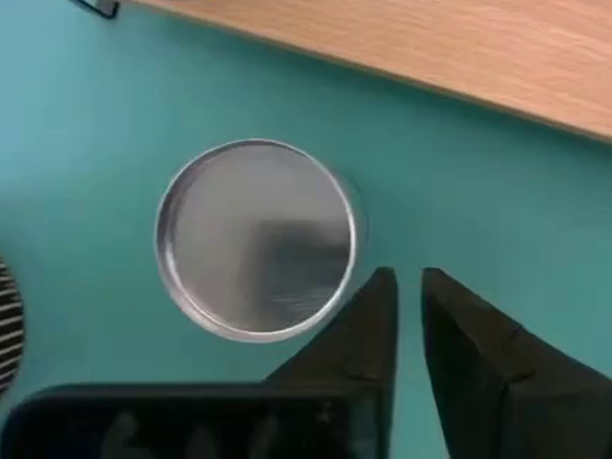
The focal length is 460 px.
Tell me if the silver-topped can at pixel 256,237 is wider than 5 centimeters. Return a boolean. true
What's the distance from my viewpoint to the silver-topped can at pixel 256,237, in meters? around 0.151 meters
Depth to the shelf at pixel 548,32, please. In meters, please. around 0.194 meters
